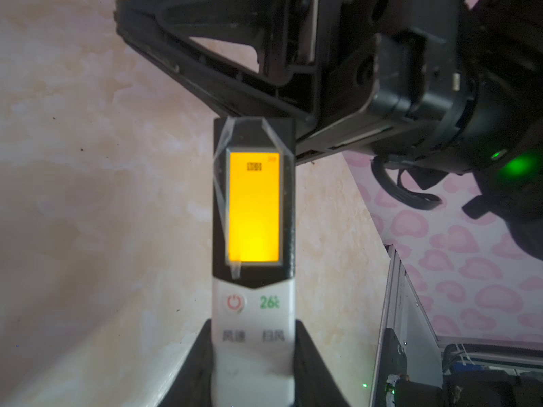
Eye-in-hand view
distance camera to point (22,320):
9.9 centimeters
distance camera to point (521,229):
12.6 centimeters
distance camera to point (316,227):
33.1 centimeters
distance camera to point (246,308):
7.6 centimeters
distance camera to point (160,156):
17.5 centimeters
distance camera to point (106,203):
13.8 centimeters
